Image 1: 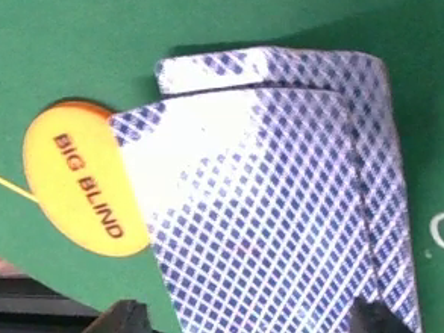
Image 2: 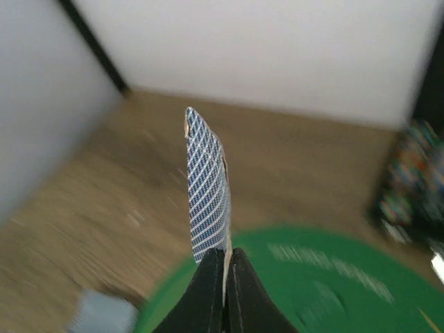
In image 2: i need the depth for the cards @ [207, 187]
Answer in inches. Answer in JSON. {"value_in": 3.6}
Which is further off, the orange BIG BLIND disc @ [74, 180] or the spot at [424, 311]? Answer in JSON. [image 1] {"value": "orange BIG BLIND disc @ [74, 180]"}
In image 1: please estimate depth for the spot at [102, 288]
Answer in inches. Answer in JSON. {"value_in": 7.7}
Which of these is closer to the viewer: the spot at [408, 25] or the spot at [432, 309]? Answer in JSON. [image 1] {"value": "spot at [408, 25]"}
